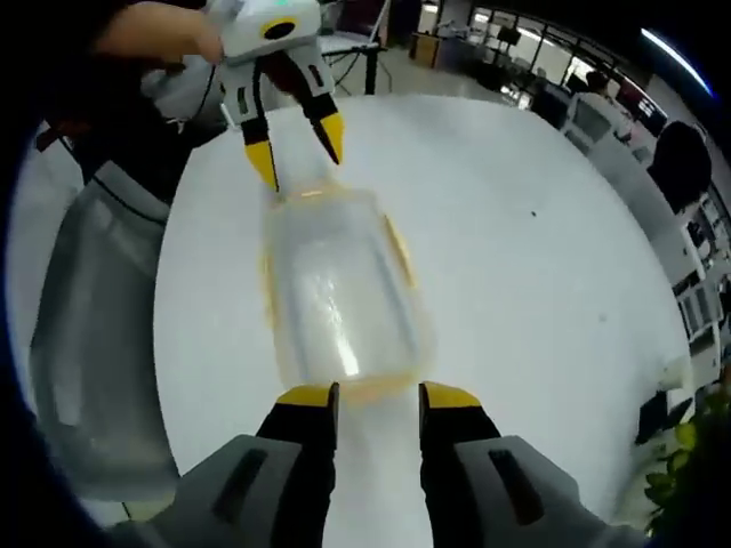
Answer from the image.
Q1. Looking at this photo, is pixel (177, 230) or pixel (416, 82) farther from where the picture was taken?
[A] pixel (177, 230)
[B] pixel (416, 82)
A1. [B]

Q2. Looking at this photo, is pixel (528, 169) or pixel (250, 97) farther from where the picture was taken?
[A] pixel (250, 97)
[B] pixel (528, 169)
A2. [B]

Q3. Looking at this photo, is pixel (272, 244) or pixel (531, 97) farther from where the picture was taken?
[A] pixel (531, 97)
[B] pixel (272, 244)
A3. [A]

Q4. How far would I have to move to get from pixel (416, 82) to pixel (528, 169) in a straight line?
[A] 137.1 inches
[B] 81.8 inches
[C] 384.5 inches
[D] 229.6 inches
A4. [A]

Q5. Need depth of pixel (564, 222) from the camera.
[A] 25.0 inches
[B] 90.6 inches
[C] 13.2 inches
[D] 47.6 inches
A5. [C]

